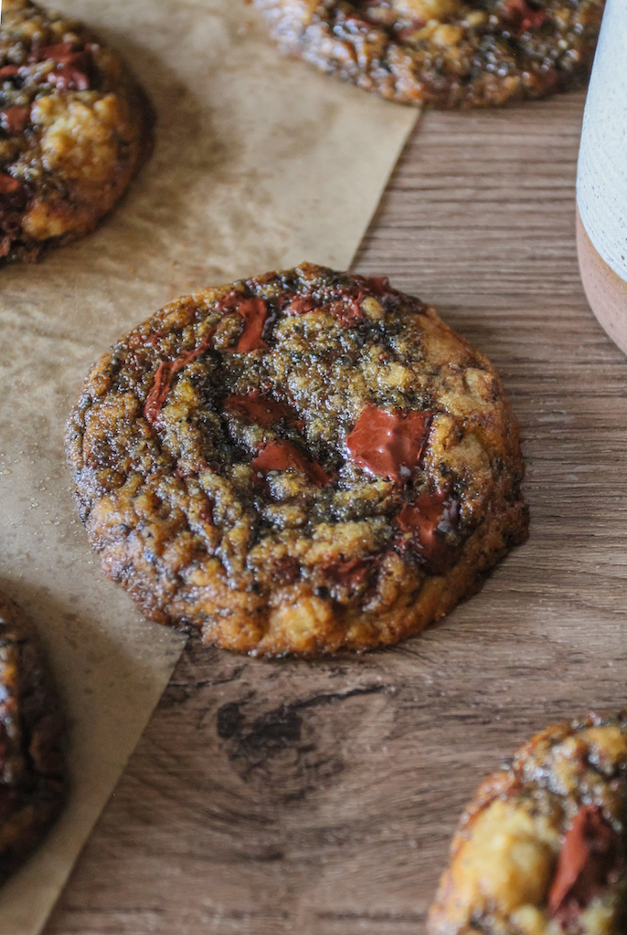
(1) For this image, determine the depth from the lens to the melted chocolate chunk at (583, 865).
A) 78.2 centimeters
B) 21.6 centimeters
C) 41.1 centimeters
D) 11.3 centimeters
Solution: B
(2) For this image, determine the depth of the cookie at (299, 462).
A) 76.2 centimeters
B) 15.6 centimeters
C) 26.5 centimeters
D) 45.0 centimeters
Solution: C
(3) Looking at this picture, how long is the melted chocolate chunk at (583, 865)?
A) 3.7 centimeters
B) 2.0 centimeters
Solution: B
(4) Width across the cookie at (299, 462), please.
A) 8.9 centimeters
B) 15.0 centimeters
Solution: A
